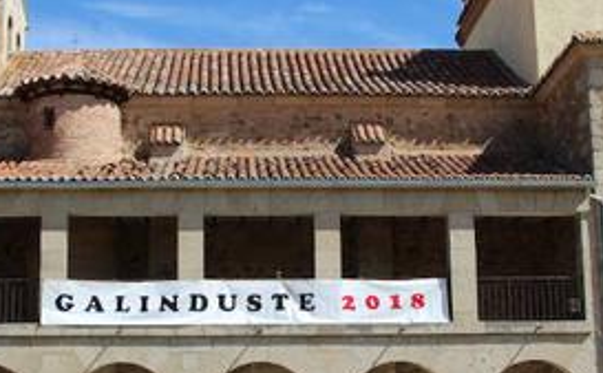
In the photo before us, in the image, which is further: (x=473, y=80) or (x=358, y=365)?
(x=473, y=80)

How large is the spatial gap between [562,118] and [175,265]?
663 centimetres

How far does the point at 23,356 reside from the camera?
15749 millimetres

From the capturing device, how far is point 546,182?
55.2ft

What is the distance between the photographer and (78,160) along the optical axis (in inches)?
710

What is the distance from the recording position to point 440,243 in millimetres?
18904

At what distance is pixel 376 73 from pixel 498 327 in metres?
6.24

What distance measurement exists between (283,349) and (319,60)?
24.2ft

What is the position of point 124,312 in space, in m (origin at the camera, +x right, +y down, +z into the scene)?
(-2.47, 1.76, 15.96)

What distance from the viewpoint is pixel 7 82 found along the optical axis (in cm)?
1989

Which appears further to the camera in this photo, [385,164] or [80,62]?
[80,62]

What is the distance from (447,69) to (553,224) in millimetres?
3943

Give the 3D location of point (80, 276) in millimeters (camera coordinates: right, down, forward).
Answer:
(-3504, 1436, 18113)

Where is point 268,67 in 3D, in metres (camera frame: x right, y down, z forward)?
(-0.61, -2.18, 21.17)

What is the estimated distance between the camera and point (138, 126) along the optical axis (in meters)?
19.5

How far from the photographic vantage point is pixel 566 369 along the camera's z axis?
53.0 feet

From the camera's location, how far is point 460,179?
16.8 meters

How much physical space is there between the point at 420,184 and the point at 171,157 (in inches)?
170

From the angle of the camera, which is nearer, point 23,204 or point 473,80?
point 23,204

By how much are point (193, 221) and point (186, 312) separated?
139 centimetres

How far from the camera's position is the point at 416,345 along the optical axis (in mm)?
16192
